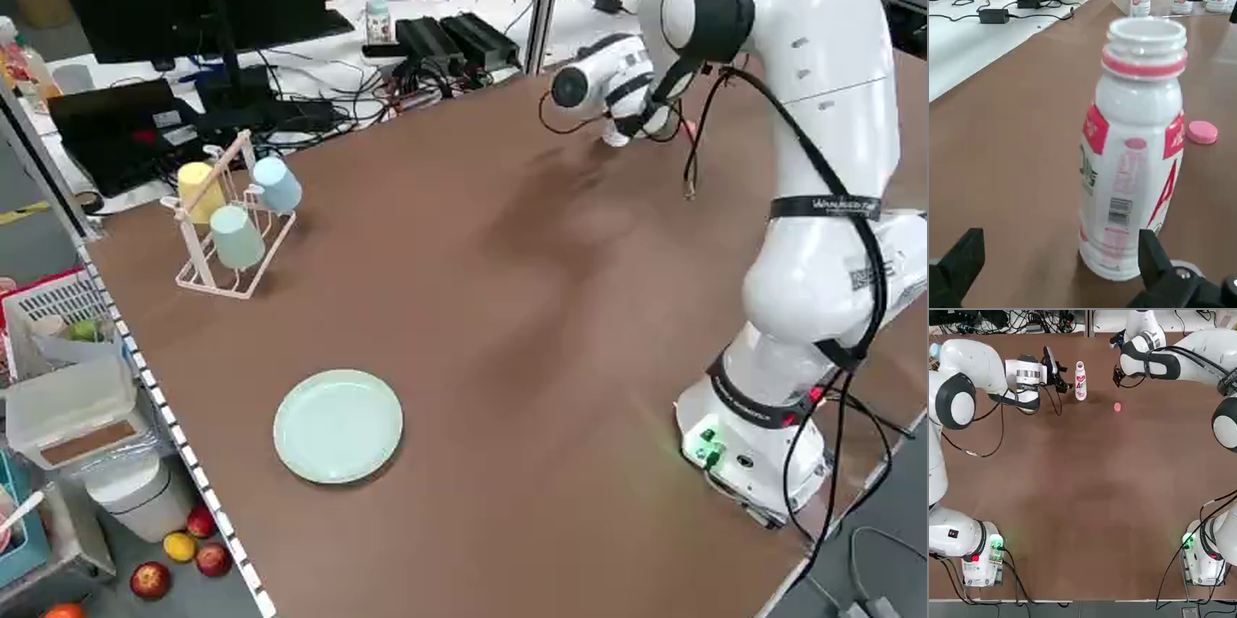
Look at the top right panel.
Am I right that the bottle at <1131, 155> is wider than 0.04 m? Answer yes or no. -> yes
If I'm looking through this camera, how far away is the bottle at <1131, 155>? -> about 0.144 m
